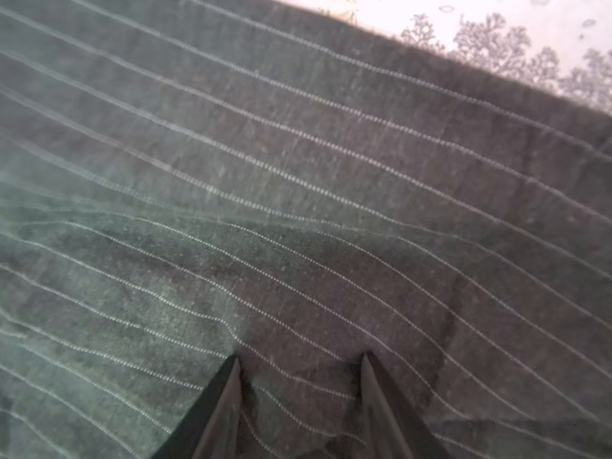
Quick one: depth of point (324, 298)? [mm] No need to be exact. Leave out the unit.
94
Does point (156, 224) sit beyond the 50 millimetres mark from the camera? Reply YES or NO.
YES.
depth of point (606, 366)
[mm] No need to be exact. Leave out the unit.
90
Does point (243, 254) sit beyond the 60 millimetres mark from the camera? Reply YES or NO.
YES.
